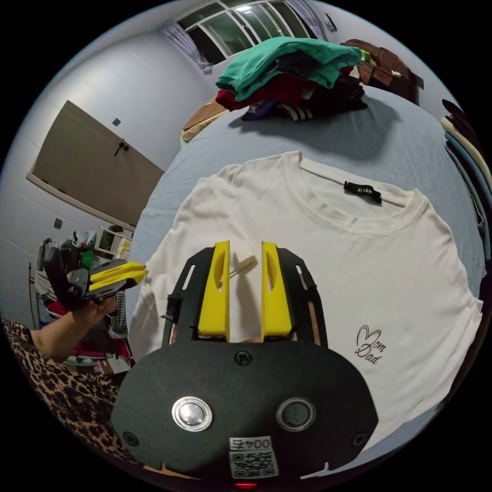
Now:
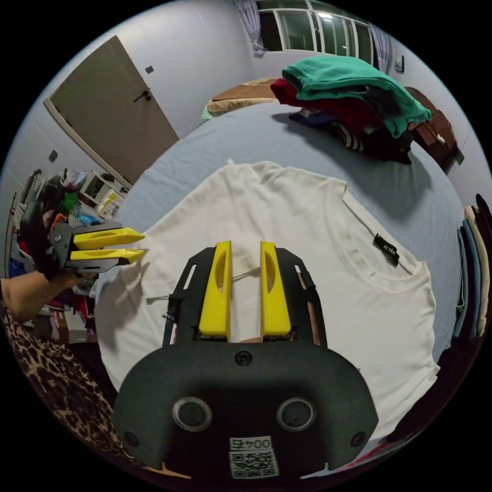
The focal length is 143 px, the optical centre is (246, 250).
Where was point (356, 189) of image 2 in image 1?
[314, 152]
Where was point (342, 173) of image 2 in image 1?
[297, 145]
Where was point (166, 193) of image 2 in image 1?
[162, 223]
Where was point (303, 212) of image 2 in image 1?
[266, 193]
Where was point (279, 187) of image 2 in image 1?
[241, 181]
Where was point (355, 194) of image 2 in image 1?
[313, 157]
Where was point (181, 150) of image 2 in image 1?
[165, 184]
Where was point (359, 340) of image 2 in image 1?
[364, 295]
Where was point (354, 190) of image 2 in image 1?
[311, 154]
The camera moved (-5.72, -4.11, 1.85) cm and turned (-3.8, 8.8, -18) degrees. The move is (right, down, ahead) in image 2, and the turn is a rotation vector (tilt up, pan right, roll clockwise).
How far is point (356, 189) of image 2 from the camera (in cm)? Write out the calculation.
Match in image 1: (314, 152)
Lens distortion: too large to triangulate
Depth ≈ 20.1 cm
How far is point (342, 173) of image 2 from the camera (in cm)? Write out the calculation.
Match in image 1: (297, 145)
Lens distortion: too large to triangulate
Depth ≈ 21.6 cm
